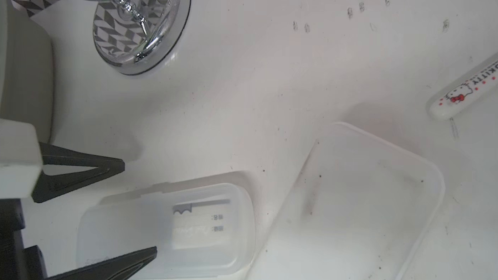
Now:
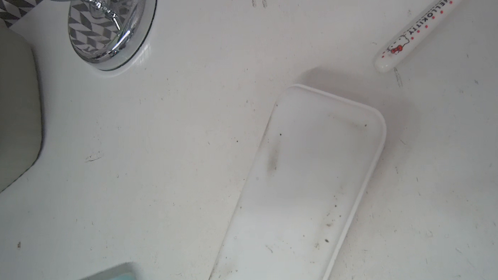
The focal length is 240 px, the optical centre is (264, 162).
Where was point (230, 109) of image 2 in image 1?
[259, 135]
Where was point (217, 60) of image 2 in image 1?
[249, 80]
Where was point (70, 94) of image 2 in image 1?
[86, 93]
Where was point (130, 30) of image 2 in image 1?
[159, 37]
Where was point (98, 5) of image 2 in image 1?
[128, 8]
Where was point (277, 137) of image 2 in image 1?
[316, 178]
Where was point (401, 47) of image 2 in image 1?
[462, 97]
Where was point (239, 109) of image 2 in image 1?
[269, 136]
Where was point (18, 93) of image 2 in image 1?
[32, 87]
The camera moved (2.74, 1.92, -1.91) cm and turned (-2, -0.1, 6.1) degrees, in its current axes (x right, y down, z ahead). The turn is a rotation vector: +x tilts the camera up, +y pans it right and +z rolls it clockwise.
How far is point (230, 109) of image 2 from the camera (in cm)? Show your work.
In image 1: (259, 135)
Lens distortion: small
Without the rotation = (259, 135) rotated by (2, 0.1, -6.1) degrees = (256, 127)
Shift in x = 256 - 230 = 26 px
Pixels from centre = 256 - 264 = -8 px
Depth = (focal length * move right - pixels from centre * move ahead) / shift = (240 * 2.74 - (-8) * (-1.91)) / 26 = (657.6 - 15.28) / 26 = 642.32 / 26 = 24.7 cm
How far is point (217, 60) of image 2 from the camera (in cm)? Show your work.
In image 1: (249, 80)
Lens distortion: small, but non-square pixels can throw off triangulation
Estimated depth ≈ 25.8 cm
